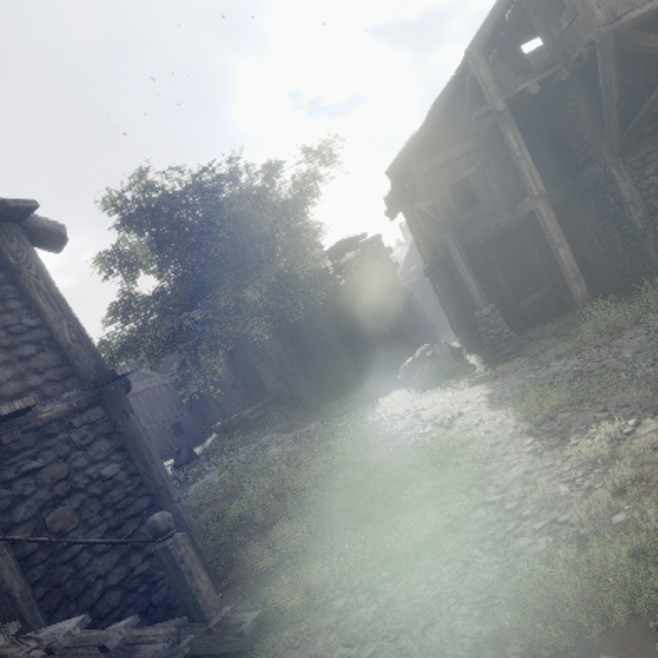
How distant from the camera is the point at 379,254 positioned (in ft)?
89.7

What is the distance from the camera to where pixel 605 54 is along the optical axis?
12.5 meters

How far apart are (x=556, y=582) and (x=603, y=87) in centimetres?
1325

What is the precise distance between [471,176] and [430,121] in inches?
87.3

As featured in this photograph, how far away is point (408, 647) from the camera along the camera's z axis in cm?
447

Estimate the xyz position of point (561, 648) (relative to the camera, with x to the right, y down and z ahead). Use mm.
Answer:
(1705, 2332, 3691)

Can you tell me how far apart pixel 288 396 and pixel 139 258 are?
41.4 ft

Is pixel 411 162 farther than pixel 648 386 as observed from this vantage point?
Yes

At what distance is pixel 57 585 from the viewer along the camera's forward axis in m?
7.18

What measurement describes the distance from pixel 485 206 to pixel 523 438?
10.7 metres

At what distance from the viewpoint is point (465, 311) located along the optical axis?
1929cm

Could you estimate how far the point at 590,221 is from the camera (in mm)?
16561

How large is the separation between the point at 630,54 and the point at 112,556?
16.9 meters

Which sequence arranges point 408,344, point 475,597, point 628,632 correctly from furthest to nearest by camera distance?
point 408,344
point 475,597
point 628,632

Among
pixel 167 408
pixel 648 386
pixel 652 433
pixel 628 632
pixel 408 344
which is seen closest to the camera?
pixel 628 632

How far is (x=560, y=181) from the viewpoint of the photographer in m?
16.8

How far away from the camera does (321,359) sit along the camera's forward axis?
27.9 metres

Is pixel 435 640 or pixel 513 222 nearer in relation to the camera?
pixel 435 640

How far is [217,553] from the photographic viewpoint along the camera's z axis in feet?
30.8

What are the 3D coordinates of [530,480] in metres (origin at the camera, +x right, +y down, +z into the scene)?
(2.66, 1.99, 6.73)

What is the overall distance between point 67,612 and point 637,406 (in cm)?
811

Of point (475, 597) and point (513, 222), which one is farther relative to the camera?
point (513, 222)

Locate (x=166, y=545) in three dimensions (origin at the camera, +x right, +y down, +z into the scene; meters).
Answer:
(-1.77, 2.40, 6.12)
